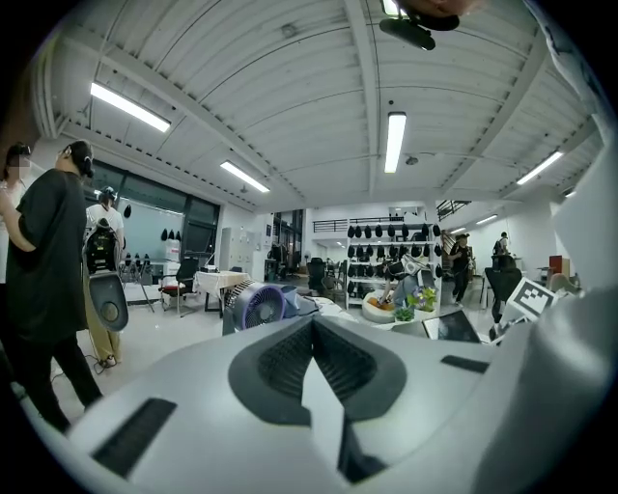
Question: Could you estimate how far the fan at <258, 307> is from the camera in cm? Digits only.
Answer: 35

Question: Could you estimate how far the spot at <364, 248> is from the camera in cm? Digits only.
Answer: 301

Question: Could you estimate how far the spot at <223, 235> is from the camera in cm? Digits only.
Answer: 351

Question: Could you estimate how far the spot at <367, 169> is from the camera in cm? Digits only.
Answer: 260

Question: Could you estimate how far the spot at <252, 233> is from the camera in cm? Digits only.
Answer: 408

